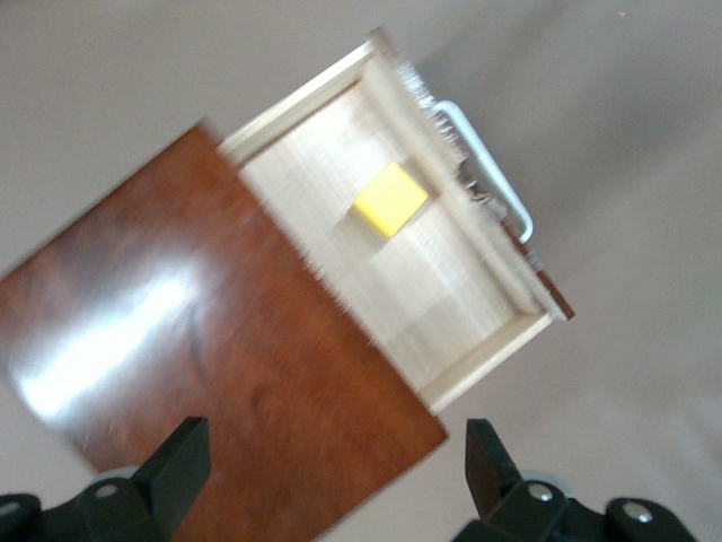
Operator: Is a yellow block in the frame?
Robot: Yes
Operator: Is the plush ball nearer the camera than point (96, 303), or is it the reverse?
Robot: No plush ball in view
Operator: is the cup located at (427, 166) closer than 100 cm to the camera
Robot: Not in this picture
Operator: Given point (297, 434) and the pulled-out drawer located at (452, 305), return the one farther from the camera.
Robot: pulled-out drawer located at (452, 305)
